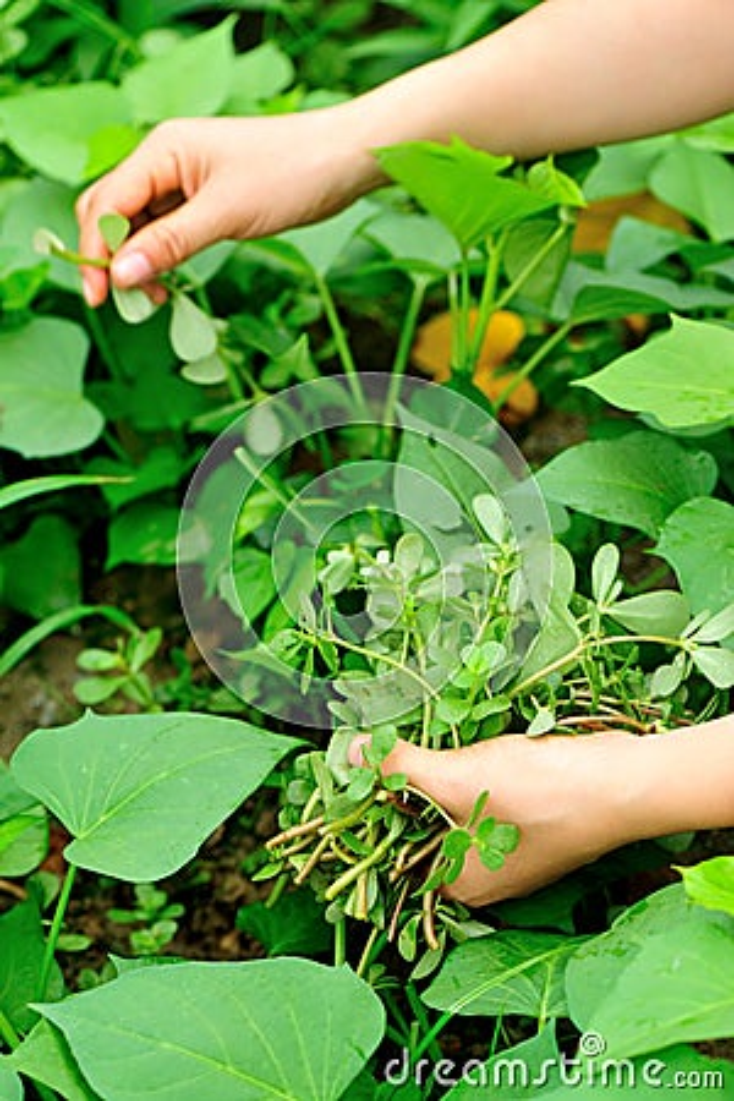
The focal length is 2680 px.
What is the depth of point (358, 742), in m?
1.175
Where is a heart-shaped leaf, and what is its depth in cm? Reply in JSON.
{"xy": [145, 784], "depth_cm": 117.5}
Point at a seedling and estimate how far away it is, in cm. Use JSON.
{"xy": [140, 307], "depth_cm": 139.1}
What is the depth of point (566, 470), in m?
1.277
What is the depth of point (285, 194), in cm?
136.3
